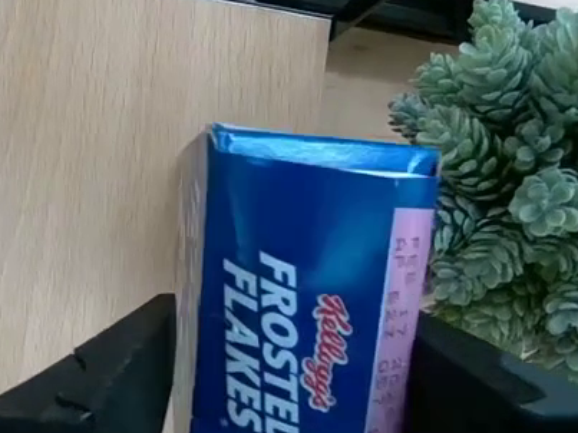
Vertically in the frame, which direction is the potted plant at (x=547, y=174) from the blue cereal box at (x=303, y=310): down or up? Up.
Are the robot's fingers to the right of the potted plant at (x=547, y=174)? Yes or no? No.
Would the fingertips end up beyond the potted plant at (x=547, y=174) if the gripper moved forward exactly 0.022 m? Yes or no? No.
Which direction, right or left, would a robot push the potted plant at (x=547, y=174) to get it to the blue cereal box at (x=303, y=310)? Left.
Which way does the blue cereal box at (x=303, y=310) need to move relative to the camera to reach the potted plant at (x=547, y=174), farther or closer? Farther.
